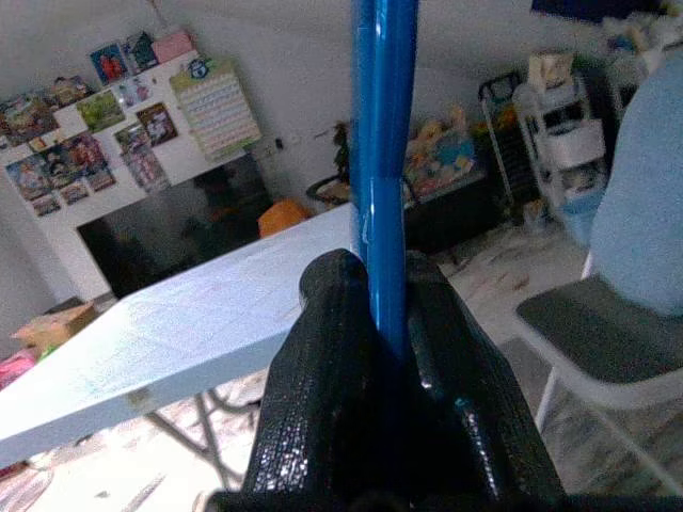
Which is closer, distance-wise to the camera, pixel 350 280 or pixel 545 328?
pixel 350 280

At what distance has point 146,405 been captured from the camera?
0.572 meters

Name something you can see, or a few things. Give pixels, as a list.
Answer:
- wall calendar [220,106]
- dark television screen [176,229]
- white tiered shelf rack [555,143]

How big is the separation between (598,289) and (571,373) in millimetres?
277

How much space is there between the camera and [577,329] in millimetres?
815

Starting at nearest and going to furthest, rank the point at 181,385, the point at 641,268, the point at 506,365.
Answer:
the point at 506,365, the point at 181,385, the point at 641,268

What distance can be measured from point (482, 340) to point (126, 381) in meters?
0.661

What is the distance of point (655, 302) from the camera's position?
757mm

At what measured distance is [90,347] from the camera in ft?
2.904

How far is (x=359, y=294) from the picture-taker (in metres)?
0.073

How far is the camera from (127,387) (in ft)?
1.925

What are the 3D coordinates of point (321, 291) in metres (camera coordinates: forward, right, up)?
(0.074, -0.003, -0.007)

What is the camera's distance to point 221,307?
2.524ft

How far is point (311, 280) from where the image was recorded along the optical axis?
8.1cm

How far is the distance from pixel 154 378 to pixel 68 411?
134mm

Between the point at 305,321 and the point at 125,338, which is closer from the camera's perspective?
the point at 305,321

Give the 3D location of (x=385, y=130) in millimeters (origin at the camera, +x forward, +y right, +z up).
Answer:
(74, 8, 21)

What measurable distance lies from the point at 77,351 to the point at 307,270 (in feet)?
3.253
